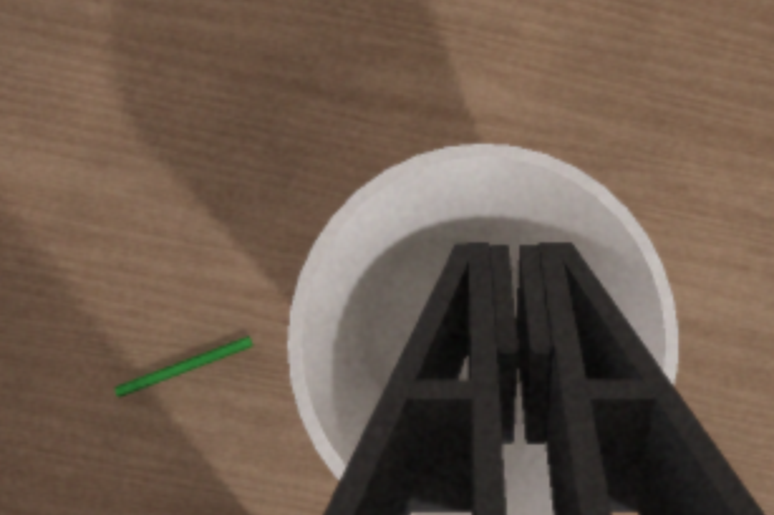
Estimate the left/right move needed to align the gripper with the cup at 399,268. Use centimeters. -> Left: 2.5 cm
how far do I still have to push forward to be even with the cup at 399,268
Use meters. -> Approximately 0.135 m
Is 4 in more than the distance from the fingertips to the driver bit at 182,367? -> No
